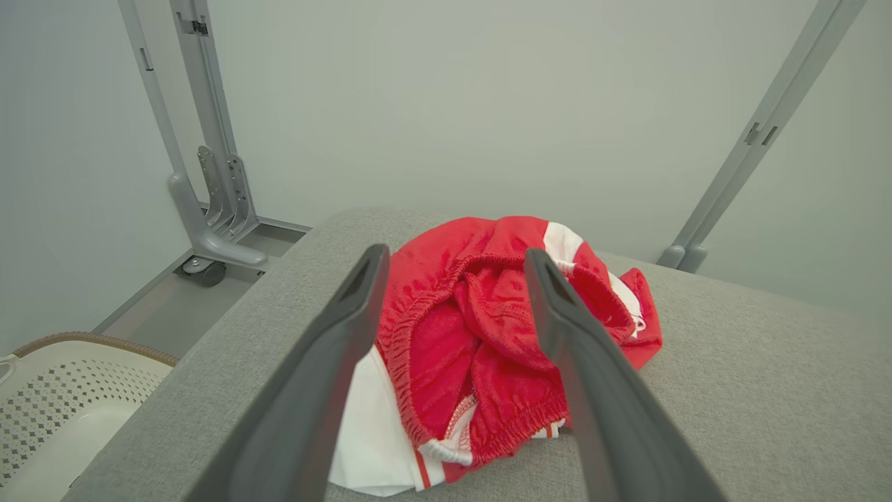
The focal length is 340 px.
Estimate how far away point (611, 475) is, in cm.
5.2
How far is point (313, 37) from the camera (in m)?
0.55
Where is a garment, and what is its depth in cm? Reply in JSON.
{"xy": [456, 388], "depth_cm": 18.0}
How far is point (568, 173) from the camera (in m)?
0.61
